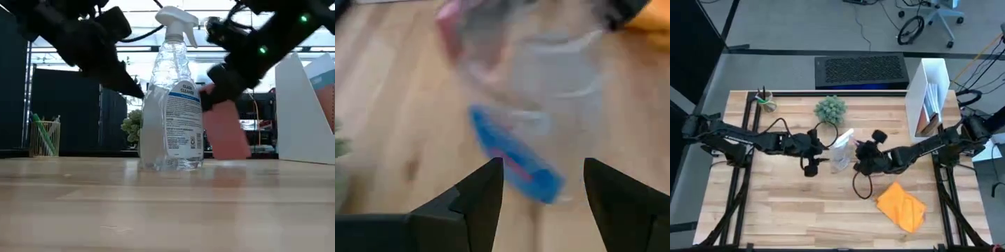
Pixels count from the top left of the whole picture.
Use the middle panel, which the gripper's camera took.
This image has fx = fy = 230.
[request] Distance from the jaw tips to the bottle at column 530, row 106 along the approach axis? Report lengths in millimeters.
[reply] Approx. 180 millimetres.
[request] How far should you strafe to line up with the bottle at column 530, row 106? Report lengths in millimeters.
[reply] It comes to 4 millimetres left.
